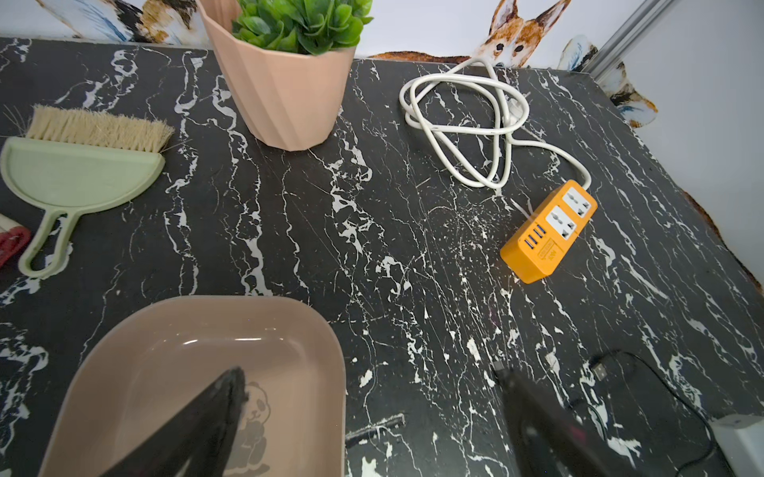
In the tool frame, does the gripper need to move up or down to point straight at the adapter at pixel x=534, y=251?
It's down.
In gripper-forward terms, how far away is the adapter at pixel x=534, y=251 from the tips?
0.198 meters along the approach axis.
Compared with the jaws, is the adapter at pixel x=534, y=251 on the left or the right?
Easy: right.
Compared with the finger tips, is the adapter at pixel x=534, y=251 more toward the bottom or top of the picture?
The adapter at pixel x=534, y=251 is nearer the top of the picture than the finger tips.
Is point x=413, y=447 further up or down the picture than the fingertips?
In the picture, point x=413, y=447 appears further down.
